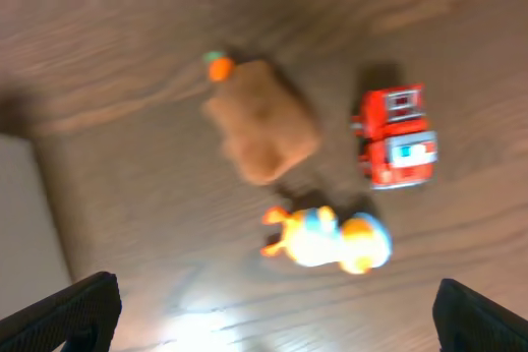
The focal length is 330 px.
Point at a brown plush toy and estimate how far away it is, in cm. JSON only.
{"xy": [261, 117], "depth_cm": 29.0}
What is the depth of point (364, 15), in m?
0.359
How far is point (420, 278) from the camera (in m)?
0.352
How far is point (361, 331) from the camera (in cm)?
35.1
